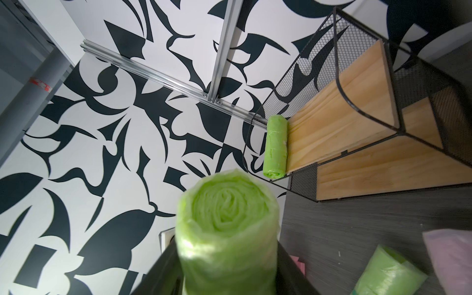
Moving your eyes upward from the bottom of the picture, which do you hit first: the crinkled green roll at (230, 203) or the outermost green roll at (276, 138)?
the crinkled green roll

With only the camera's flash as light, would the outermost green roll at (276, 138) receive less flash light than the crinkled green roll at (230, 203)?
yes

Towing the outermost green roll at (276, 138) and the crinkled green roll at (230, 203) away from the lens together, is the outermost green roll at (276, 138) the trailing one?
no

